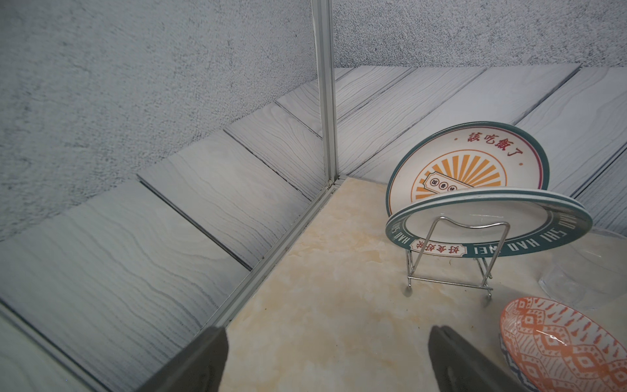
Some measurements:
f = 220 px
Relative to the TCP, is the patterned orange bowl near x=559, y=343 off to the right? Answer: yep
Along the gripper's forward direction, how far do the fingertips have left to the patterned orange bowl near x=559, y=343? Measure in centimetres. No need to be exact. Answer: approx. 10 cm
